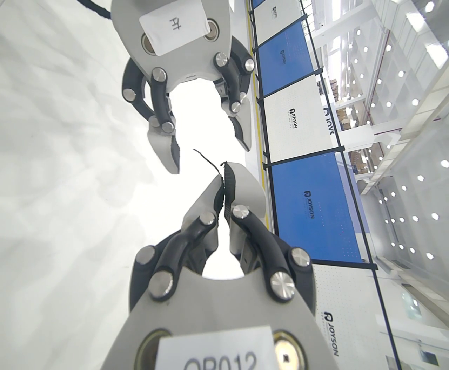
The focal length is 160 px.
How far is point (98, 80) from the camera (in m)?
0.236
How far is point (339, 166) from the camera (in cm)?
205.1
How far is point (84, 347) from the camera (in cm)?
17.3
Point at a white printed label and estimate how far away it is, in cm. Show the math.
Position in the image: (180, 22)
Edge pixels: (148, 37), (204, 11)
Size in the image = sqrt((204 - 148)^2 + (37 - 11)^2) = 62 px
Physical size ≈ 3.8 cm
Distance = focal length * physical size / size in the image = 160 * 3.8 / 62 = 9.8 cm
